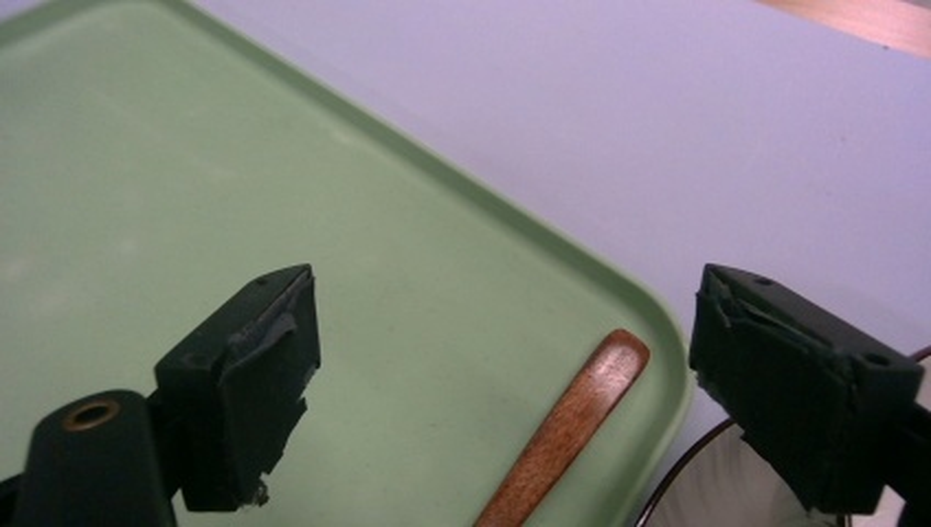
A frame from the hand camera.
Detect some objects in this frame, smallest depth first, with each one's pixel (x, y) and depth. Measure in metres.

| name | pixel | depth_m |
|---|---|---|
| brown wooden utensil | [620, 359] | 0.164 |
| green tray | [156, 161] | 0.218 |

